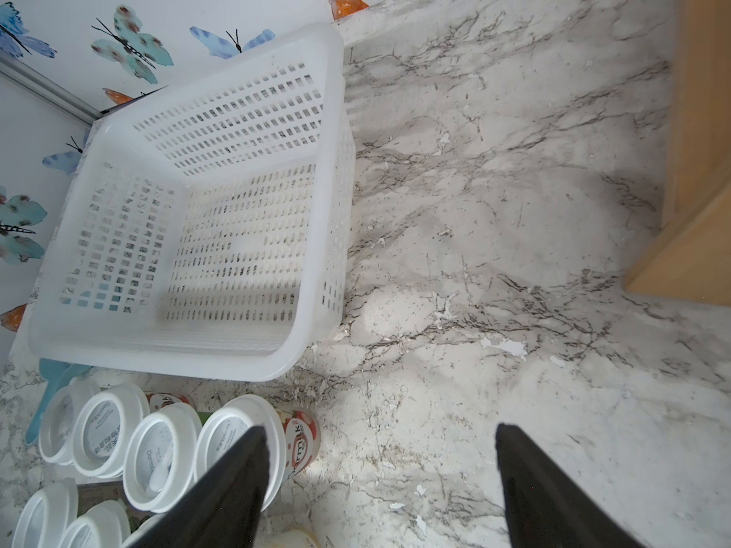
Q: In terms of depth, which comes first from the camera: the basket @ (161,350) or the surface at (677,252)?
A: The surface at (677,252), by the look of it.
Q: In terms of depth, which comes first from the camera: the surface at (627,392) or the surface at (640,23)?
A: The surface at (627,392), by the look of it.
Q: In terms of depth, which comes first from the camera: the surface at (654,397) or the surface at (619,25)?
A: The surface at (654,397), by the look of it.
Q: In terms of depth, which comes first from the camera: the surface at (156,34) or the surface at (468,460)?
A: The surface at (468,460), by the look of it.
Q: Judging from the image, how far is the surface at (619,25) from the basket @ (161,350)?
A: 44.4 centimetres or so.
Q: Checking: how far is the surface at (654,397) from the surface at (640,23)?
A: I get 27.3 centimetres.
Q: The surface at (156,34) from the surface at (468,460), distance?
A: About 68.8 centimetres apart.
